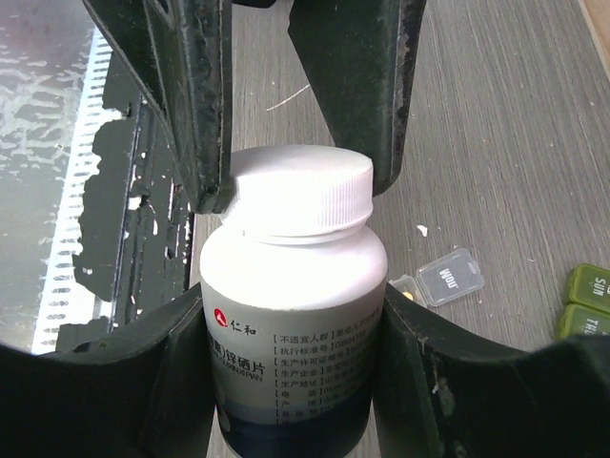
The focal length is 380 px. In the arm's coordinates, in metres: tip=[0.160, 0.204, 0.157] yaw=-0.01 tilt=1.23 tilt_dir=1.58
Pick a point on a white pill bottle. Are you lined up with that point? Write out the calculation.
White pill bottle: at (293, 264)
Where the gripper would land if lowered straight down: (294, 278)
Gap right in the picture ~ 0.005 m
Gap up in the picture ~ -0.012 m, after correcting for the viewing angle (in raw pixels, the point is above the landing spot)
Picture right, in the arm's axes = (cos(yaw), sin(yaw)) = (cos(-0.01), sin(-0.01)) = (1.000, -0.010)
Picture up, in the arm's axes = (-sin(yaw), cos(yaw)) = (0.010, 1.000)
Move = gap right * picture right + gap up * picture up = 0.005 * (1.000, -0.010) + (-0.012) * (0.010, 1.000) = (0.005, -0.012) m
Goal = tip + move = (0.160, 0.204) + (0.005, -0.012) = (0.165, 0.192) m
Distance to move = sqrt(0.005**2 + (-0.012)**2) = 0.013 m
Lined up (within 0.02 m)? 0.013 < 0.02, so yes
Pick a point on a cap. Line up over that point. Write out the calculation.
Cap: at (295, 190)
Where the gripper would land if lowered straight down: (294, 278)
Gap right in the picture ~ 0.007 m
Gap up in the picture ~ 0.002 m
Picture right, in the arm's axes = (cos(yaw), sin(yaw)) = (cos(-0.01), sin(-0.01)) = (1.000, -0.010)
Picture up, in the arm's axes = (-sin(yaw), cos(yaw)) = (0.010, 1.000)
Move = gap right * picture right + gap up * picture up = 0.007 * (1.000, -0.010) + 0.002 * (0.010, 1.000) = (0.007, 0.002) m
Goal = tip + move = (0.160, 0.204) + (0.007, 0.002) = (0.167, 0.206) m
Distance to move = sqrt(0.007**2 + 0.002**2) = 0.007 m
Lined up before moving (within 0.02 m)? 0.007 < 0.02, so yes
